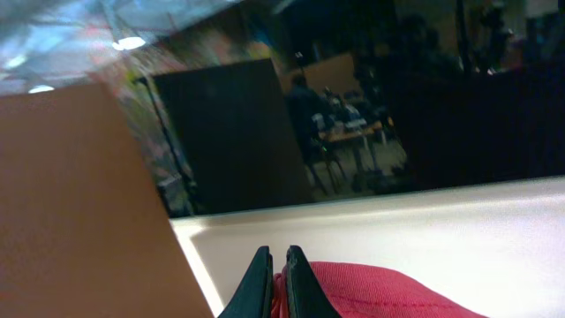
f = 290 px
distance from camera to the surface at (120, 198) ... 0.593 meters
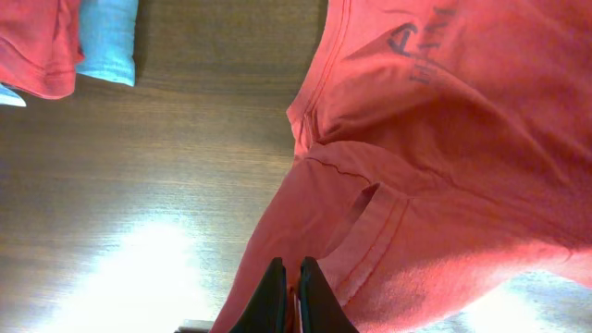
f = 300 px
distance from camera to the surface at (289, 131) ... 0.342 meters
